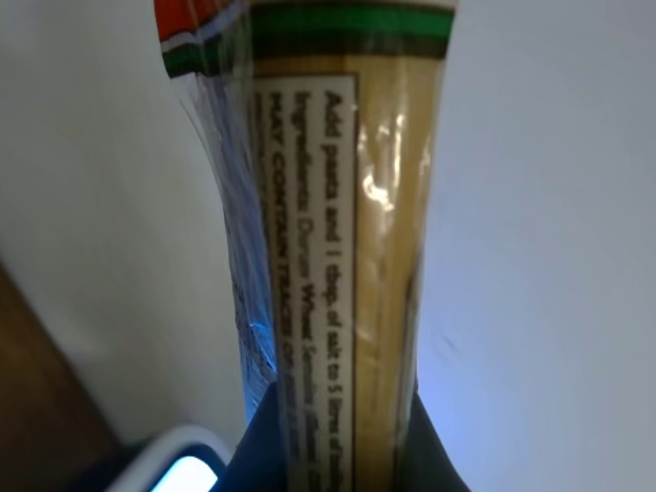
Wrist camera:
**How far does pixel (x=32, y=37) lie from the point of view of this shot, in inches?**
Around 8.9 inches.

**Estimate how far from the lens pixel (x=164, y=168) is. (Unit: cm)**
Somewhere near 22.9 centimeters.

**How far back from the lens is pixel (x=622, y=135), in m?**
I'd estimate 0.184 meters.

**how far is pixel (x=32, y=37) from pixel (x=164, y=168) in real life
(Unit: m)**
Roughly 0.093 meters in a straight line.

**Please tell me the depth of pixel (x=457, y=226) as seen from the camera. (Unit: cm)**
Somewhere near 20.7 centimeters.

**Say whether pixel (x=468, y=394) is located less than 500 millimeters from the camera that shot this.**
Yes.

